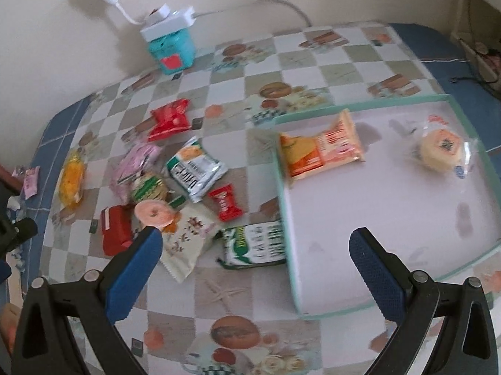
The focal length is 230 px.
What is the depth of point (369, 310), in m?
0.17
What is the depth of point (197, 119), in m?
0.35
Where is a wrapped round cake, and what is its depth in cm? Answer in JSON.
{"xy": [442, 149], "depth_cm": 19.0}
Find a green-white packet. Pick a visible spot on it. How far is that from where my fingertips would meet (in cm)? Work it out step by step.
Where the fingertips would meet: pixel (255, 223), depth ≈ 12.9 cm
Green-white packet: pixel (255, 244), depth ≈ 20.7 cm
Ahead = object depth - fingertip depth = 20.7 - 12.9 = 7.8 cm
Right of the fingertips ≈ 0.1 cm
Down from the fingertips ≈ 4.4 cm
Distance = √(ahead² + right² + down²) = √(7.8² + 0.1² + 4.4²) = 9.0 cm
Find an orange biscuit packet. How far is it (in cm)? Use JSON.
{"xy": [320, 149], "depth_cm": 23.1}
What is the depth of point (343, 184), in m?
0.24
